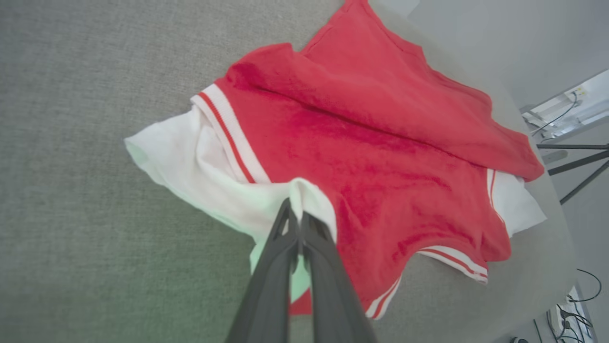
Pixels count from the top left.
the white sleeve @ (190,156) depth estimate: 12.3 cm
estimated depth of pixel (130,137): 11.7 cm
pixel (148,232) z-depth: 11.7 cm
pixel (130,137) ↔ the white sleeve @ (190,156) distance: 3.1 cm
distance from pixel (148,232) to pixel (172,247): 1.4 cm
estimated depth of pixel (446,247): 20.0 cm
